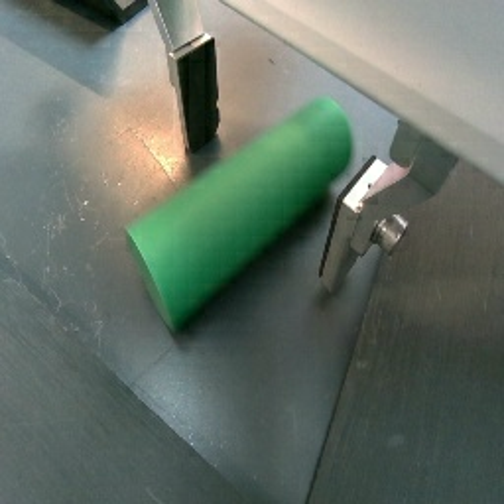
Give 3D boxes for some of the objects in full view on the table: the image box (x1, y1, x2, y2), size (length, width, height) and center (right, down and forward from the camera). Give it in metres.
1. green cylinder: [128, 98, 352, 329]; [0.097, 0.030, 0.033]; [0.001, -0.013, 0.130] m

